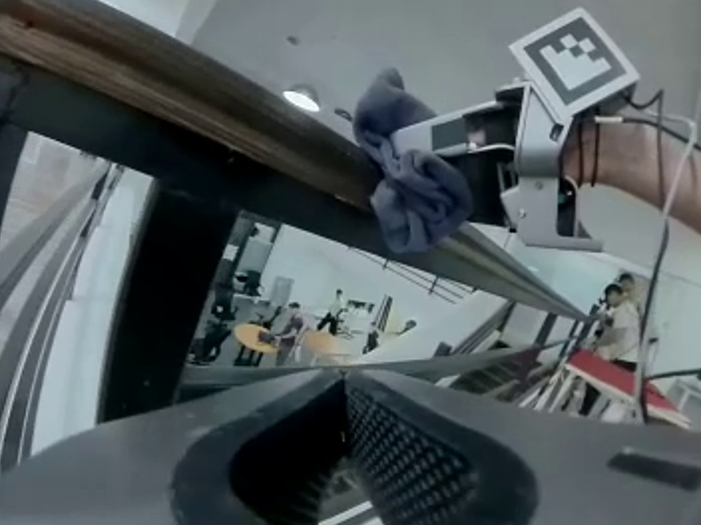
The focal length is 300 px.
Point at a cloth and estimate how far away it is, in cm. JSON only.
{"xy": [407, 181], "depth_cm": 23.3}
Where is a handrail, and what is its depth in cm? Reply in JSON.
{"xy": [154, 78], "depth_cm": 14.7}
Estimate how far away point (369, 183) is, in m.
0.265
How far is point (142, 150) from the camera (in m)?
0.162
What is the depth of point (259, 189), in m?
0.216
